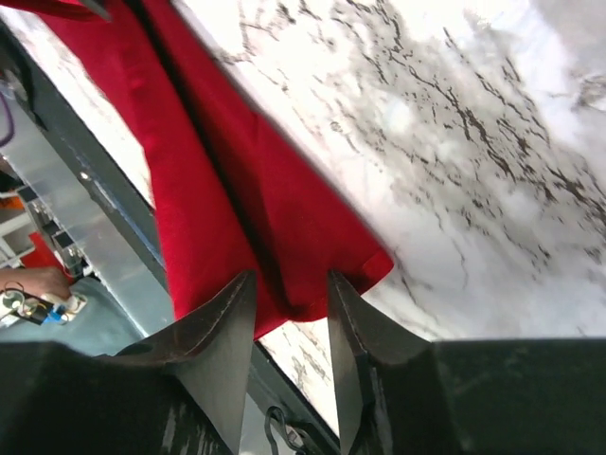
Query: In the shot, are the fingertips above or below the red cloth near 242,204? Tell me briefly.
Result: In the shot, the fingertips are below the red cloth near 242,204.
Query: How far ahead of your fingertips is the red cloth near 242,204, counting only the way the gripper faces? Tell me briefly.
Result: 3.7 cm.
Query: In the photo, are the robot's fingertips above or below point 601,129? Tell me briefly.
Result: In the photo, the robot's fingertips are below point 601,129.
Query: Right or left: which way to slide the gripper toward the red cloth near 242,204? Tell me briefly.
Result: Left, as far as I can tell.
